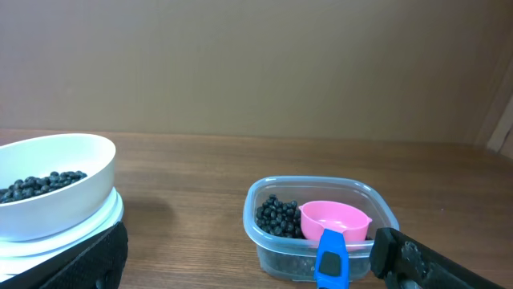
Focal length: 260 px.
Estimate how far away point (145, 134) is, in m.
0.634
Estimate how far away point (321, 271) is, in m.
0.191
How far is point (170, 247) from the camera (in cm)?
32.5
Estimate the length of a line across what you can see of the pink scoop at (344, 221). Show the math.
True size ≈ 7.4 cm
Edges: (301, 220), (369, 222)
Size in the image = √((369 − 301)² + (222 − 220)²) = 68 px
